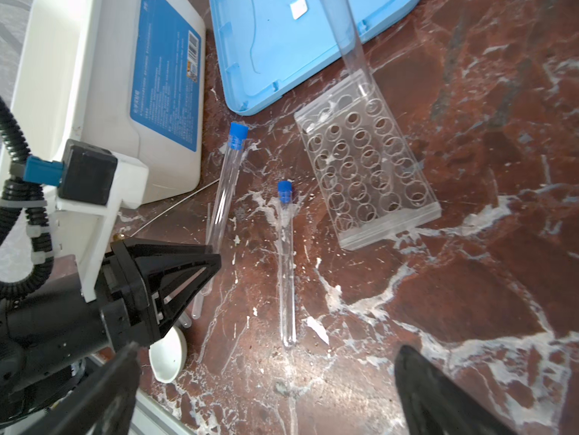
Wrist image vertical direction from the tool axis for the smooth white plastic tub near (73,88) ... Up
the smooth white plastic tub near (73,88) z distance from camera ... 22.6 centimeters
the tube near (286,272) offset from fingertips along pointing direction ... 15.3 centimeters
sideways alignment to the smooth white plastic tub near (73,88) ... 16.5 centimeters to the left
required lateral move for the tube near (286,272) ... Right
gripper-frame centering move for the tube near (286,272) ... 2.7 centimeters to the right, 9.0 centimeters down
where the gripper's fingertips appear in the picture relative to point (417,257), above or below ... Below
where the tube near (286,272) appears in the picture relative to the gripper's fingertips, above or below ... Above
